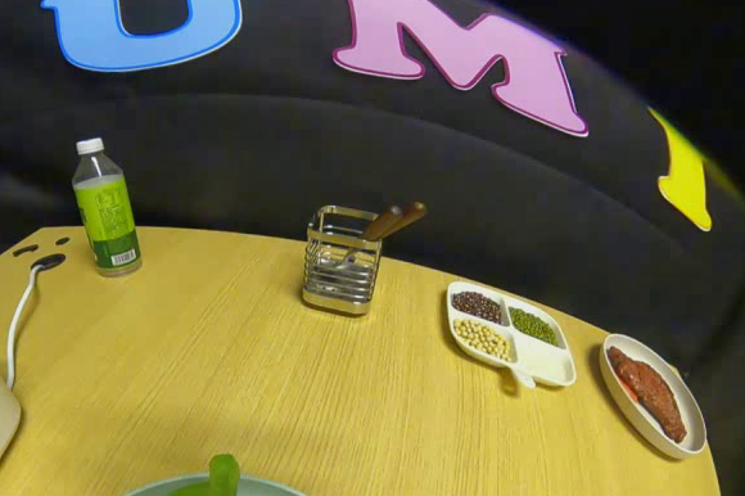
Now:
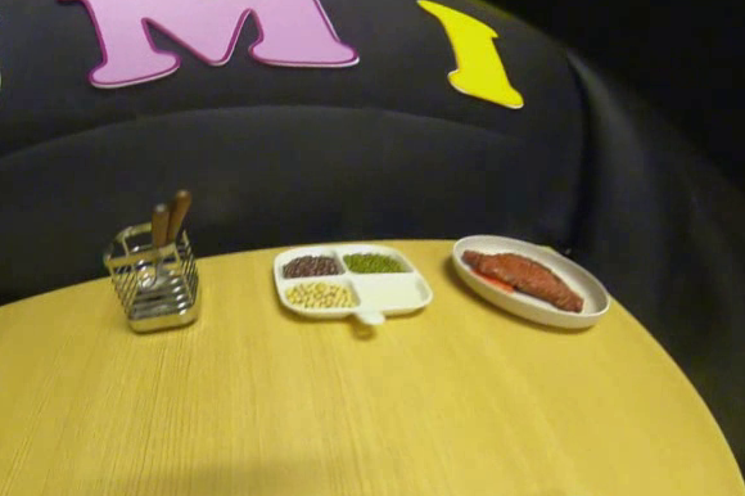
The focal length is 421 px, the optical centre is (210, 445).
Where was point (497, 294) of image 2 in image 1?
[625, 399]
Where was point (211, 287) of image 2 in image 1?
[382, 287]
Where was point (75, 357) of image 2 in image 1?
[241, 306]
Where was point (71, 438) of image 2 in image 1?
[223, 385]
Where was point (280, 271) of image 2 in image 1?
[451, 299]
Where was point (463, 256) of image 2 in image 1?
[608, 350]
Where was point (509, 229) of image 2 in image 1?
[645, 335]
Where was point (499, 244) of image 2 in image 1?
[640, 351]
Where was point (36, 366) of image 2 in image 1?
[198, 301]
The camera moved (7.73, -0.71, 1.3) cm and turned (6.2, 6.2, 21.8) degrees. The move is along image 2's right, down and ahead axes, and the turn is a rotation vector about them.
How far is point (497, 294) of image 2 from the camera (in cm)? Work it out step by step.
In image 1: (625, 399)
Lens distortion: too large to triangulate
Depth by eye ~ 33.0 cm
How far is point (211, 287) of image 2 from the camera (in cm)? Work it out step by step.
In image 1: (382, 287)
Lens distortion: too large to triangulate
Depth by eye ~ 48.9 cm
